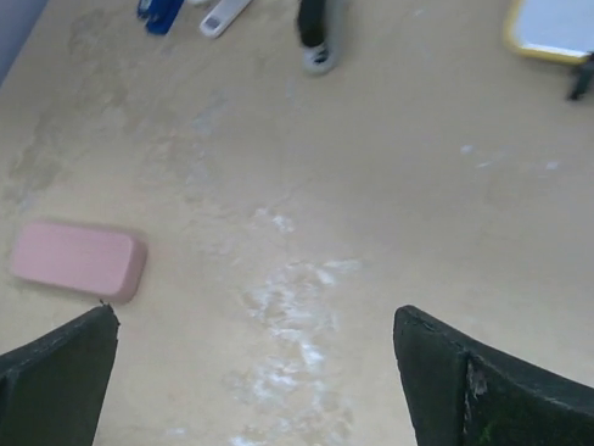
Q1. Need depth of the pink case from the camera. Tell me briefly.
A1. Close to 52.2 cm.

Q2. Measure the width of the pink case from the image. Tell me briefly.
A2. Around 7.1 cm, I'd say.

